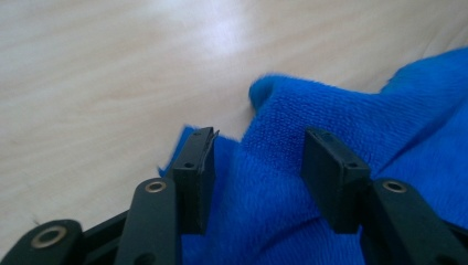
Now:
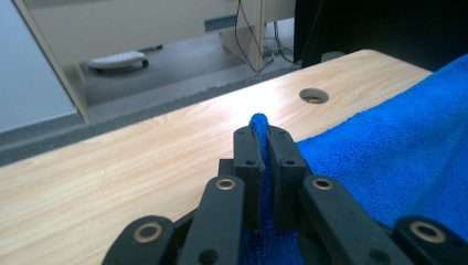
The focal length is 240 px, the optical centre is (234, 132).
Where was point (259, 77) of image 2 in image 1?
out of view
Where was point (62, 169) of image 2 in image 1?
out of view
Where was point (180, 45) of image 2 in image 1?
out of view
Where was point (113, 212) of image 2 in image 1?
[49, 36]
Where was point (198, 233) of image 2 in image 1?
on the gripper
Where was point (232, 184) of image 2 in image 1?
on the gripper
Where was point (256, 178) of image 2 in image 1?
on the gripper
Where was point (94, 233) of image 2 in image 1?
[27, 54]
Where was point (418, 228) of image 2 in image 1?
on the gripper
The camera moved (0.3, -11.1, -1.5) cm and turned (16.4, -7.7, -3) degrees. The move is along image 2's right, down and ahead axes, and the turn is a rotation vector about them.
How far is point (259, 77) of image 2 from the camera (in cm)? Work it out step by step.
Match in image 1: out of view, so can't triangulate
Estimated depth ≈ 163.0 cm
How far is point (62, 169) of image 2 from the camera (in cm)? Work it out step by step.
Match in image 1: out of view, so can't triangulate
Estimated depth ≈ 30.0 cm
